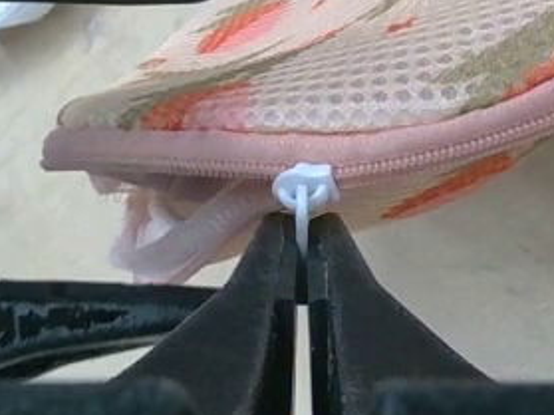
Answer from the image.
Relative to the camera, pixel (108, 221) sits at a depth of 38.4 cm.
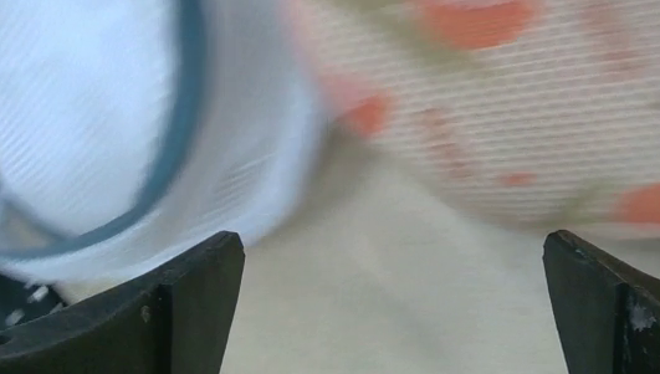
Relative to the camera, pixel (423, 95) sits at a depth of 13.8 cm.
